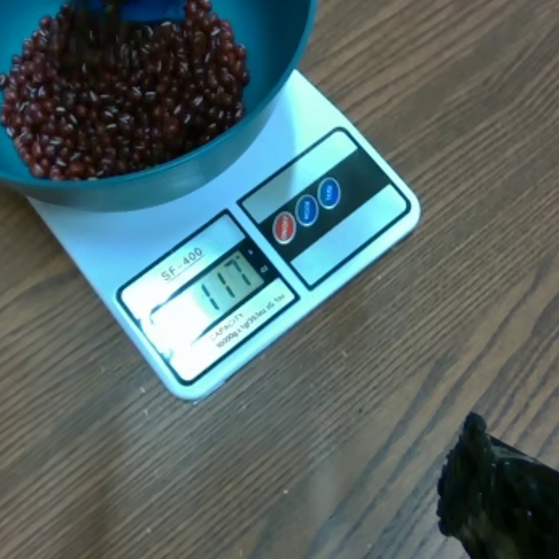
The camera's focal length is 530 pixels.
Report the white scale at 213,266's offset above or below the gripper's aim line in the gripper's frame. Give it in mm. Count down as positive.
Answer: 36
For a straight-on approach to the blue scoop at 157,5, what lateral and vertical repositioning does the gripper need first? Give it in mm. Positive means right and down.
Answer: -24, -76
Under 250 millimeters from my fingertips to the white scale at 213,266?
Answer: yes
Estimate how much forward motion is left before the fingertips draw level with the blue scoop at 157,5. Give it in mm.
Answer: 222
